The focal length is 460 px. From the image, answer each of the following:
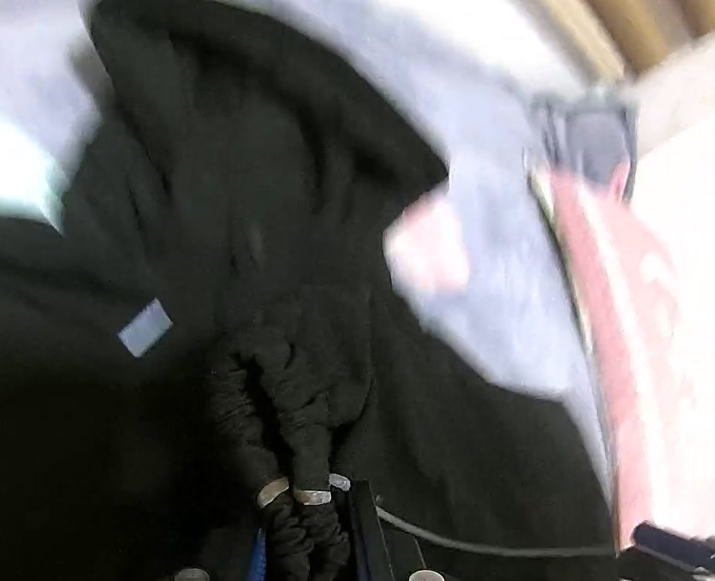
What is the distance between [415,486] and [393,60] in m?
0.520

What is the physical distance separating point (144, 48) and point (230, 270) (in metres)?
0.152

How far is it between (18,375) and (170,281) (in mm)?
81

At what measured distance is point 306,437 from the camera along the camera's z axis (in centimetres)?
11.4

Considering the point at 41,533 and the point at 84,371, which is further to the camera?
the point at 84,371

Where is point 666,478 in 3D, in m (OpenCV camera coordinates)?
(0.394, 0.211, 0.441)

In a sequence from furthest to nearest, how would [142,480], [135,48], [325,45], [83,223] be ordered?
[325,45] > [135,48] > [83,223] > [142,480]

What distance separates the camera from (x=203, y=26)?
0.811ft

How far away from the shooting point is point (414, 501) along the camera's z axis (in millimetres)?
234

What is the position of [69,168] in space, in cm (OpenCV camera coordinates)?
(-14.0, -6.7, 19.1)

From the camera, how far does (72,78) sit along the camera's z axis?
0.758 ft

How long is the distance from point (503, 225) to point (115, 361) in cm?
48.8

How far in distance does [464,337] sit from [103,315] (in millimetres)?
288

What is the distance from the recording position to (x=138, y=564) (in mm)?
130

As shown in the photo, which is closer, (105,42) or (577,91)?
(105,42)

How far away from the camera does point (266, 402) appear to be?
122mm

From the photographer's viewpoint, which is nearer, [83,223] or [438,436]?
[83,223]

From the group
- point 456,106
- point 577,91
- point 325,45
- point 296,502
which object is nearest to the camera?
point 296,502

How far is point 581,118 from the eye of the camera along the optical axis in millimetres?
776

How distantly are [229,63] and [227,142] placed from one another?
68 mm

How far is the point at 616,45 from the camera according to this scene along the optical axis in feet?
2.279

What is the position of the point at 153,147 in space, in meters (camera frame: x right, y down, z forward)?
(-0.104, -0.079, 0.217)

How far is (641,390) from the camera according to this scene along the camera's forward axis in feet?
1.622
